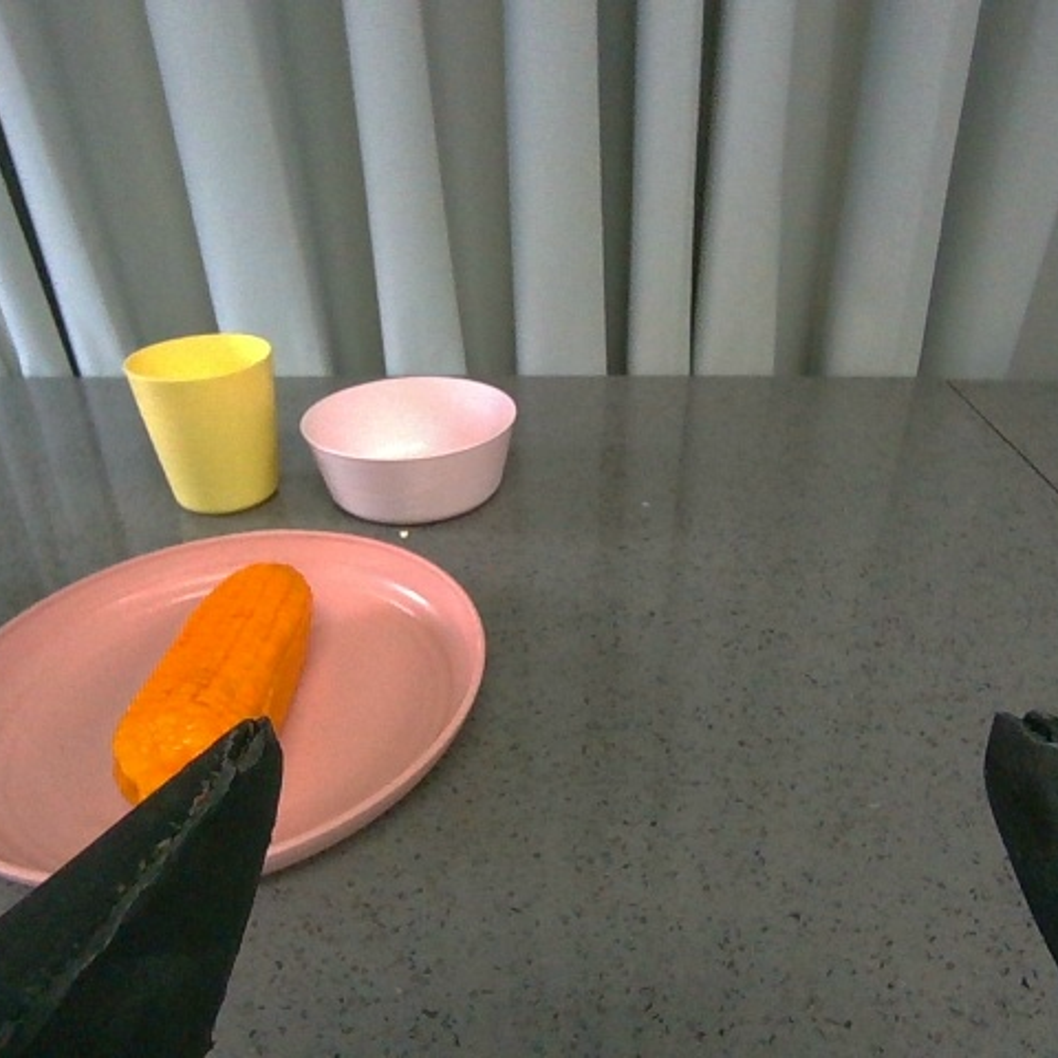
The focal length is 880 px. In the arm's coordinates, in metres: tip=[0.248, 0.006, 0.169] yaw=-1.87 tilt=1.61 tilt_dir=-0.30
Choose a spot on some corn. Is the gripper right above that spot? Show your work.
Corn: at (214, 673)
Spot straight below the gripper: below the picture
Offset right in the picture ≈ -0.120 m
Offset up in the picture ≈ 0.160 m
Picture right, in the arm's axes = (cos(yaw), sin(yaw)) = (cos(-1.87), sin(-1.87)) = (-0.295, -0.956)
Picture up, in the arm's axes = (-sin(yaw), cos(yaw)) = (0.956, -0.295)
Move = offset right × picture right + offset up × picture up = -0.120 × (-0.295, -0.956) + 0.160 × (0.956, -0.295) = (0.188, 0.068) m
New position = tip + move = (0.248, 0.006) + (0.188, 0.068) = (0.436, 0.074) m
Length of the move = √(0.188² + 0.068²) = 0.200 m
Lined up (within 0.02 m)? 0.200 ≥ 0.02, so no
